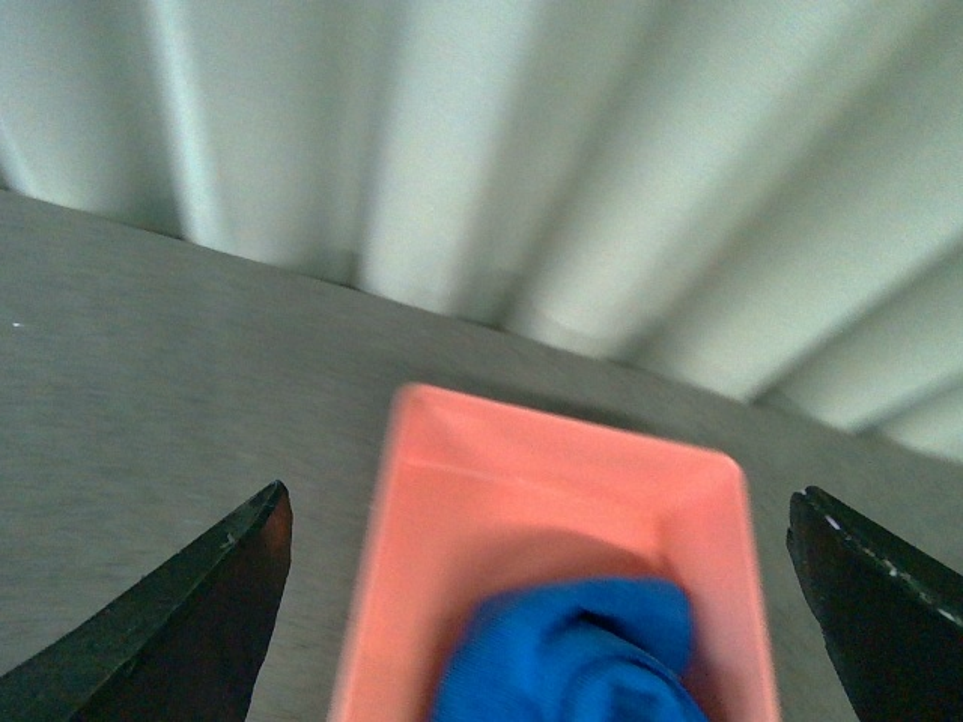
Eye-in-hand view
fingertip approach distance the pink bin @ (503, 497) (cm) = 28.2
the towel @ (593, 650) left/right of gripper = right
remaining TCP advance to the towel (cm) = 14.3
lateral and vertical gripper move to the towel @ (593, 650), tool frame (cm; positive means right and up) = 5.7, -24.7
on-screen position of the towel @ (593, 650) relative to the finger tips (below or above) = below
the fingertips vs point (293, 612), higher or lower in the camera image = higher
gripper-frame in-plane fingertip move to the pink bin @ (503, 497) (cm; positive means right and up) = 0.8, -25.4
